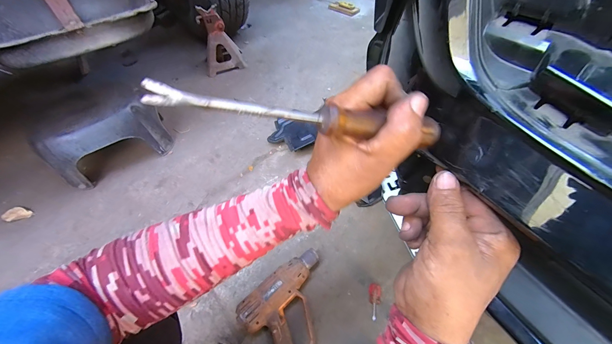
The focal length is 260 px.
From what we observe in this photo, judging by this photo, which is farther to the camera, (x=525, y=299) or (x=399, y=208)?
(x=525, y=299)

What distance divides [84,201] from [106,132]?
0.982 ft

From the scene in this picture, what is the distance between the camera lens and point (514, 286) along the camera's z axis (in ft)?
0.773

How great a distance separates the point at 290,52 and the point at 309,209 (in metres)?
1.377

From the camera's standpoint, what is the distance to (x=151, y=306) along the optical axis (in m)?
0.213

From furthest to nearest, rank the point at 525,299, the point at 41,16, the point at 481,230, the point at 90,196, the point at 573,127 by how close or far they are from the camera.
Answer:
the point at 90,196, the point at 41,16, the point at 525,299, the point at 481,230, the point at 573,127

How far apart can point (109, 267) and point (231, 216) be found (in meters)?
0.098

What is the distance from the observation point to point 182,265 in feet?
0.689

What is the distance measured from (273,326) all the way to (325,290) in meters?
0.153

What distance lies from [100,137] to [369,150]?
948mm

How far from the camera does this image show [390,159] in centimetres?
18.5

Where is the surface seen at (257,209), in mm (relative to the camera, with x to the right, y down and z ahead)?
(-42, 32, 224)

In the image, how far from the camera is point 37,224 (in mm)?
906

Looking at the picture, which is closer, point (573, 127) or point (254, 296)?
point (573, 127)

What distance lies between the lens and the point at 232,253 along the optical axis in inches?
8.74

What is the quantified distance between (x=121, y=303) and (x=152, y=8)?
809 millimetres

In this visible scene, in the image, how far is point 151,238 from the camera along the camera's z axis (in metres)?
0.217

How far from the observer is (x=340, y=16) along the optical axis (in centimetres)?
161.9

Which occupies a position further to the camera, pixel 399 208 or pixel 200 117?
pixel 200 117

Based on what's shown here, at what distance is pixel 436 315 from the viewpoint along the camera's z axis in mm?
173

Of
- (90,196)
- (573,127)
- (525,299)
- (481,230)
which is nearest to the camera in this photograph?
(573,127)

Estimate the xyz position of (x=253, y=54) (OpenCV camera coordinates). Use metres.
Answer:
(-0.284, -0.635, 1.393)

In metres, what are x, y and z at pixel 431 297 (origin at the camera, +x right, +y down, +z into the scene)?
(0.085, 0.085, 0.175)
